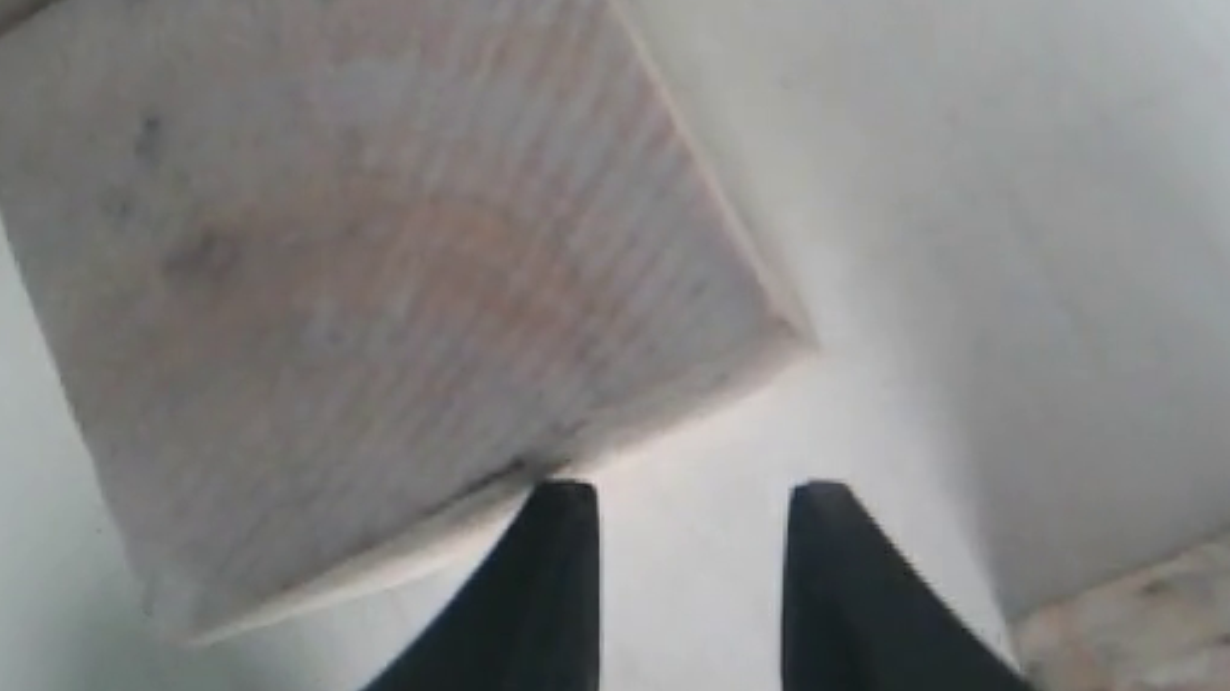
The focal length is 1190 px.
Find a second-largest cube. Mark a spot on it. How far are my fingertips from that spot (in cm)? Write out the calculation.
Where the fingertips would meet: pixel (682, 555), depth: about 12.0 cm
Second-largest cube: pixel (380, 240), depth: about 10.3 cm
Forward = object depth - fingertip depth = 10.3 - 12.0 = -1.7 cm
Right of the fingertips: about -2.6 cm
Down from the fingertips: about -3.2 cm
Total distance = sqrt(forward^2 + right^2 + down^2) = sqrt((-1.7)^2 + (-2.6)^2 + (-3.2)^2) = 4.5 cm
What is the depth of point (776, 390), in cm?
15.4
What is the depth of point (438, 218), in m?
0.102
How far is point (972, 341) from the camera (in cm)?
15.0
